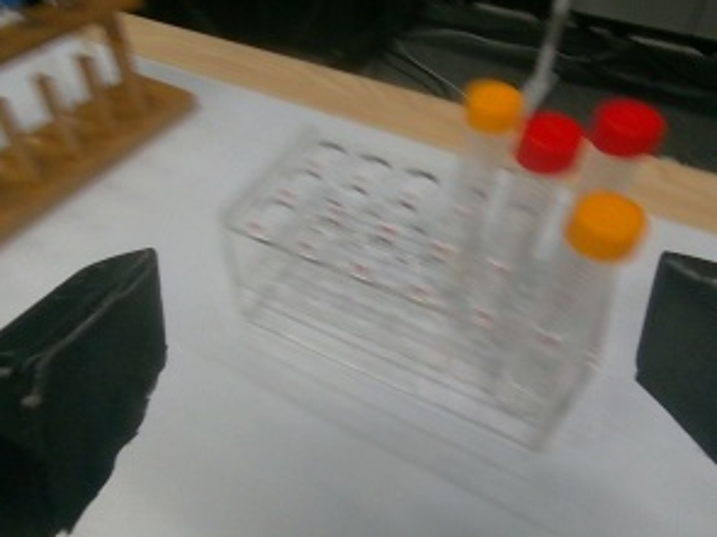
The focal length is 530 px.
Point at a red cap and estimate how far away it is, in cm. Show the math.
Position in the image: (628, 129)
Edges: (596, 121), (663, 136)
Apparent size = √((663 − 596)² + (136 − 121)²) = 69 px
Physical size ≈ 2.2 cm
Distance = focal length × physical size ÷ apparent size = 530 × 2.2 ÷ 69 = 16.9 cm
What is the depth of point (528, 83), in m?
1.626
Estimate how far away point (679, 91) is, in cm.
163.3
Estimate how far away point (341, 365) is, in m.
0.254
